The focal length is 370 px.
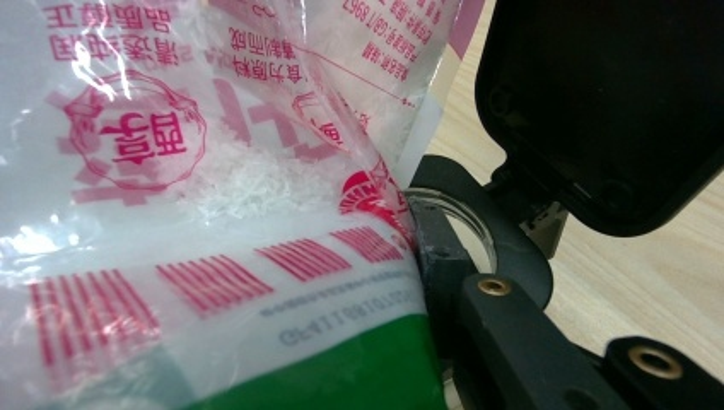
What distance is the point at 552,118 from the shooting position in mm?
111

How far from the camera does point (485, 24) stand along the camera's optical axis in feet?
1.087

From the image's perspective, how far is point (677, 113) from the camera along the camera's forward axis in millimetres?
80

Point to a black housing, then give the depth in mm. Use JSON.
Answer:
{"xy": [615, 103], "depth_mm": 92}

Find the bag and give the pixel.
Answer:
[197, 205]

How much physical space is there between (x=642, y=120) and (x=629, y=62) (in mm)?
14

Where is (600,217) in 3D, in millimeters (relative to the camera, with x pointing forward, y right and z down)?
(104, 67, 4)

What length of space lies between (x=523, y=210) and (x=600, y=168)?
28mm

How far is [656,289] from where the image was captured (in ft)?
0.578

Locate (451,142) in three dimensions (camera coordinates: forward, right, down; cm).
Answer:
(25.7, 6.2, -4.3)

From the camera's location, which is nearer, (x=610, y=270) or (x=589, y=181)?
(x=589, y=181)

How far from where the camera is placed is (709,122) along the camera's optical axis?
75 millimetres

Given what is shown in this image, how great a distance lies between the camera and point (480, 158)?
0.244 meters

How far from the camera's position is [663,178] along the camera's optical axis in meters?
0.086

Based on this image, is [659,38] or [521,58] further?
[521,58]

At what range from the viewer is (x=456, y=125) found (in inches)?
10.43

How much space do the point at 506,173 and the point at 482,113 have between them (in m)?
0.023

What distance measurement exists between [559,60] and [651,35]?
24 mm

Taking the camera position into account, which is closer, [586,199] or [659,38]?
[659,38]
